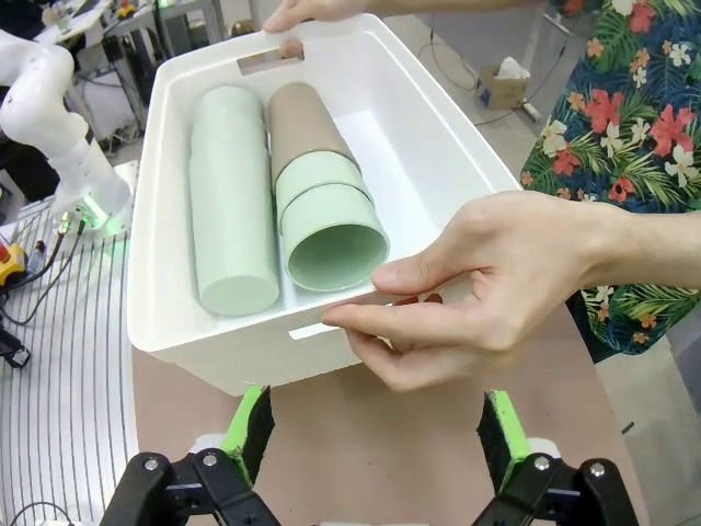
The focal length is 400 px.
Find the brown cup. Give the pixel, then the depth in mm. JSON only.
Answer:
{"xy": [301, 126], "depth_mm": 361}

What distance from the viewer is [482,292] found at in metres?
0.178

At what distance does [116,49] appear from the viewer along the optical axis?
5.821 ft

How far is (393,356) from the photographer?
0.688 ft

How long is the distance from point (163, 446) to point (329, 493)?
0.211m

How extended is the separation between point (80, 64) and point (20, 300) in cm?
214.6

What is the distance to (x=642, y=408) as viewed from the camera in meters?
1.251

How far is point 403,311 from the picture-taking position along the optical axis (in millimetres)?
188

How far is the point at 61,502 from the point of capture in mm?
479

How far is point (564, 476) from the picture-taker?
81 mm

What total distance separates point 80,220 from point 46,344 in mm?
283

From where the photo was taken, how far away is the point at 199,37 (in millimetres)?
2509

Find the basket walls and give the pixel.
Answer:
[147,274]

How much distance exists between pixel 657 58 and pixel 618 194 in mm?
181

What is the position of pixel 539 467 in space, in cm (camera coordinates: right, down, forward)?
(4.6, 4.7, 8.2)

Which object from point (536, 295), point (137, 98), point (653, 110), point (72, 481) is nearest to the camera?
point (536, 295)

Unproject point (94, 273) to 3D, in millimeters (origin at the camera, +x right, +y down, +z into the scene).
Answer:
(-547, -6, 723)

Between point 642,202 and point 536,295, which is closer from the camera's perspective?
point 536,295

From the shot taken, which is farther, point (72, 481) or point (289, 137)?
point (72, 481)
